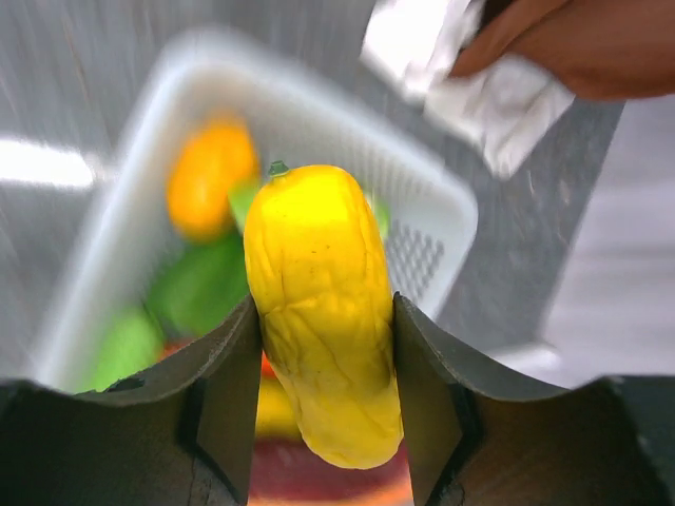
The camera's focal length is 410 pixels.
I'm about to grab the yellow food at (312, 242). How wide is it, in millimetres? -> 43
how long the yellow food at (312, 242) in real life
(in millimetres) -> 112
How much distance lies between the white basket at (303, 121) and the yellow food at (312, 242), point to point, in millimetres? -> 174
